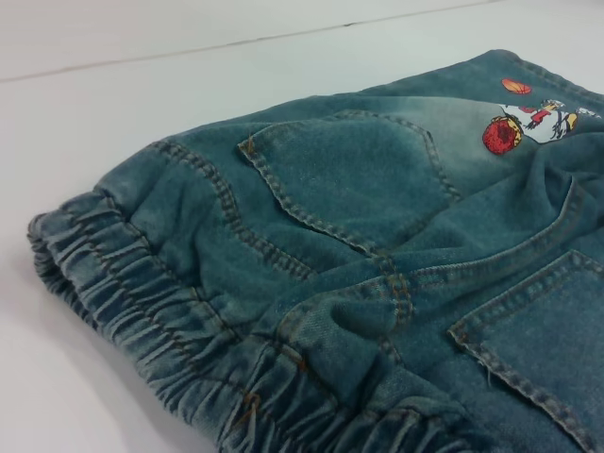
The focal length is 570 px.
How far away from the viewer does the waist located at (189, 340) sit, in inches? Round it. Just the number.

9

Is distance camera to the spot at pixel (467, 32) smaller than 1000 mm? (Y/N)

Y

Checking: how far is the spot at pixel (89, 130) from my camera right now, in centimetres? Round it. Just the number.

37

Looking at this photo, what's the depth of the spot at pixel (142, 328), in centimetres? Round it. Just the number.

23

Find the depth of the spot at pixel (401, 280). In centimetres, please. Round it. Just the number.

25

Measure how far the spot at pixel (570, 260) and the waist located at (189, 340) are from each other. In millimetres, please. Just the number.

207

